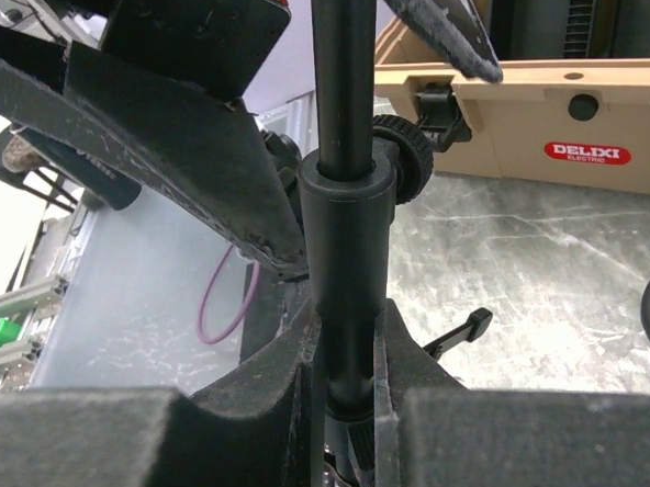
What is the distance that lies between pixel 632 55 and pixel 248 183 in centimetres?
47.8

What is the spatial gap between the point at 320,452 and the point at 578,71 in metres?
0.363

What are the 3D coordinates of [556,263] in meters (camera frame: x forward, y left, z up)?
(0.454, -0.231, -0.020)

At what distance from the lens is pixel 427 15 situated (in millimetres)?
92

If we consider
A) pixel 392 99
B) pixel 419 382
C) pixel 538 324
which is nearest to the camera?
pixel 419 382

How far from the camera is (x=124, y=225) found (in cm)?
88.7

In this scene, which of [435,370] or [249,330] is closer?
[435,370]

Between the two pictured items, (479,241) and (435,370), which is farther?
(479,241)

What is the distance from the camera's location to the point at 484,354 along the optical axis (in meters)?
0.438

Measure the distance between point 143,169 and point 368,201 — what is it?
0.078m

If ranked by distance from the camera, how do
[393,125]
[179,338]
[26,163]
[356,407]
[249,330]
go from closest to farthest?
[393,125]
[356,407]
[249,330]
[179,338]
[26,163]

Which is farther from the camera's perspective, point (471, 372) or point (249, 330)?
point (249, 330)

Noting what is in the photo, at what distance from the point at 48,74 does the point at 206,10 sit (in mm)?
49

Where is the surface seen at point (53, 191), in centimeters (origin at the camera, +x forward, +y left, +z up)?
(253.0, 135.7, 26.1)

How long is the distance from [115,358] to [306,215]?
2.215ft

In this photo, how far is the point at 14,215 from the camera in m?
2.967

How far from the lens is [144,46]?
0.506ft

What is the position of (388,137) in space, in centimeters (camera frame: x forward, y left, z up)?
(10.8, -1.5, 2.4)

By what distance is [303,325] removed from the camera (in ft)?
0.379

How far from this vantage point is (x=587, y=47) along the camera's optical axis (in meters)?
0.433

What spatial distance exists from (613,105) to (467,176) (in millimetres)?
221

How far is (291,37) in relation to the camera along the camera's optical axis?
0.778m

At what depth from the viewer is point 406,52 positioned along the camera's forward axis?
523 millimetres
